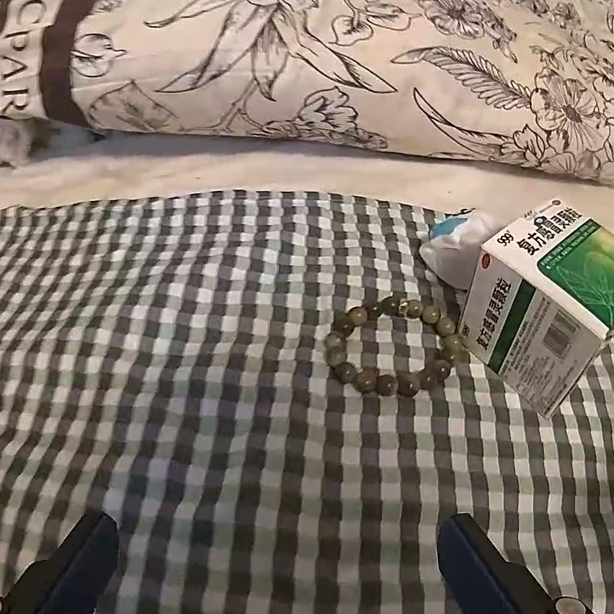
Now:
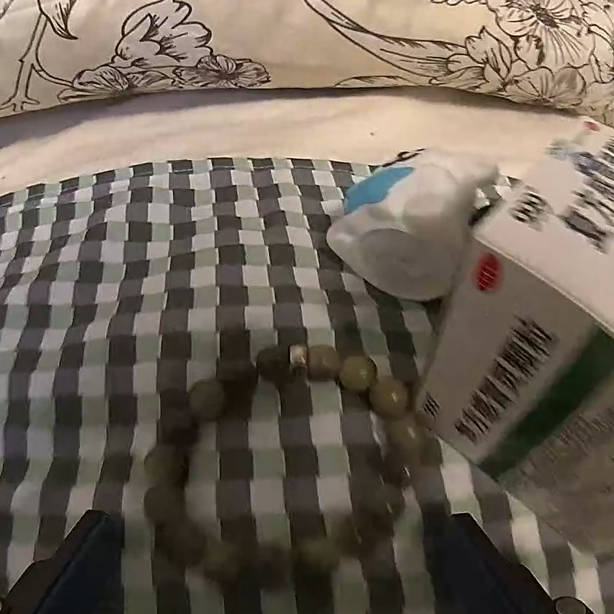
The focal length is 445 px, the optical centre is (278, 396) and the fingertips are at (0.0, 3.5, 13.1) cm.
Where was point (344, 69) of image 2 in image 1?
[435, 146]
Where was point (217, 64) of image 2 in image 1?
[357, 133]
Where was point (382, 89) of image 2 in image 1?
[458, 160]
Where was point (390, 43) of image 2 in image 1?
[465, 133]
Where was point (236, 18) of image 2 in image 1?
[374, 107]
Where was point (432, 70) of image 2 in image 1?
[490, 152]
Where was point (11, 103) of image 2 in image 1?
[213, 128]
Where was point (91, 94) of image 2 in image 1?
[270, 135]
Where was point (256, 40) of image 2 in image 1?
[384, 122]
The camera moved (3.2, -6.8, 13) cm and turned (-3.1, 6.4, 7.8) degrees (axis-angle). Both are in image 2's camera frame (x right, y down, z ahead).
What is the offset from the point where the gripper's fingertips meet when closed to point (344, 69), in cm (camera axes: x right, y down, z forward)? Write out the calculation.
In image 1: (435, 146)
Lens distortion: large, but it has little effect on this depth
With the camera's turn undone = (435, 146) rotated by (3.1, -6.4, -7.8) degrees = (349, 105)
Shift in y = 105 - 69 = 36 px
Pixels from centre = 105 - 396 = -291 px
Depth = (focal length × move down - pixels from centre × move ahead) / shift = (445 × (-6.8) - (-291) × 13) / 36 = (-3026 - (-3783)) / 36 = 757 / 36 = 21.0 cm
Right of the camera ≈ 3.9 cm
Down from the camera ≈ -19.5 cm
From the fingertips = (right, down, depth) - fingertips = (3.9, -19.5, 21.0) - (0.0, 3.5, 13.1) = (3.9, -23.0, 7.9) cm
Between the fingers? no
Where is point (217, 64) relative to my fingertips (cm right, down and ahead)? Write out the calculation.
In image 1: (357, 133)
Lens distortion: too large to triangulate
Depth by eye ≈ 18.9 cm
Right of the camera ≈ -3.3 cm
Down from the camera ≈ -17.9 cm
From the fingertips = (right, down, depth) - fingertips = (-3.3, -17.9, 18.9) - (0.0, 3.5, 13.1) = (-3.3, -21.4, 5.8) cm
Between the fingers? no
